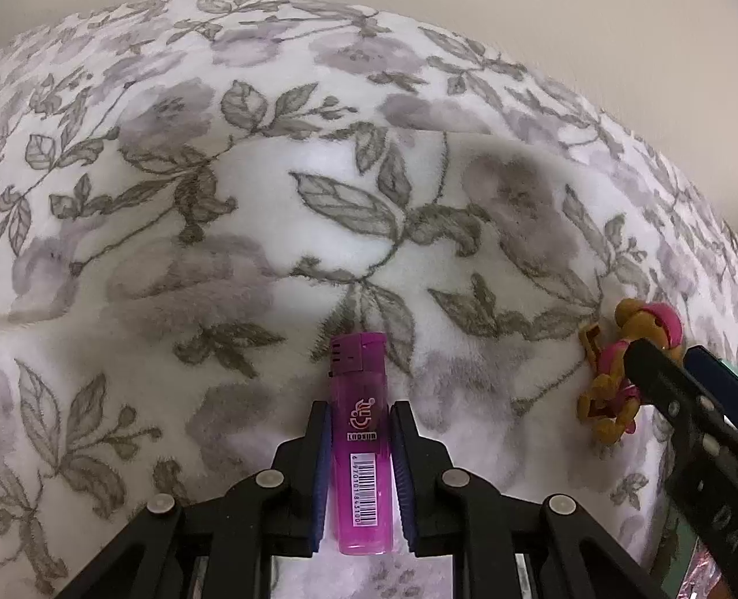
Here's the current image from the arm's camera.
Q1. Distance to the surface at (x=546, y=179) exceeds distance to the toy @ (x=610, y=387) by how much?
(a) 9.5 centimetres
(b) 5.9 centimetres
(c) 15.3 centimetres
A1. (b)

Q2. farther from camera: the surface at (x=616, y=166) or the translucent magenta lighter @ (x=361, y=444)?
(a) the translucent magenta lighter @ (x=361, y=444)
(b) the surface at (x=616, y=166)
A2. (b)

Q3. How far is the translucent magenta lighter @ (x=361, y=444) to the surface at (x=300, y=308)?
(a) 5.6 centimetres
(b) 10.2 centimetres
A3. (a)

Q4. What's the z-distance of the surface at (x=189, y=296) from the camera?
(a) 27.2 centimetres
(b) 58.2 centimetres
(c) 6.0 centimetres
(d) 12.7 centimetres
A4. (d)

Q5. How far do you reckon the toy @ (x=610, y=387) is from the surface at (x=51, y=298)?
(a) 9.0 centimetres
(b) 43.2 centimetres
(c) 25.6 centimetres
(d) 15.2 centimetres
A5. (c)

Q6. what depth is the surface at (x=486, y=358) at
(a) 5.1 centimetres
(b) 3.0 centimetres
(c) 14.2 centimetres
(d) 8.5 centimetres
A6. (c)

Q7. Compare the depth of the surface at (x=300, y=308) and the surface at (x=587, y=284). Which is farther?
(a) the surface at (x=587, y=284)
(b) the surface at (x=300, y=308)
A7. (a)

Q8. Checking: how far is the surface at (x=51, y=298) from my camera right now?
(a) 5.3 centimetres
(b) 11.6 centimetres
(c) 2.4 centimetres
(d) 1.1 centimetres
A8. (b)

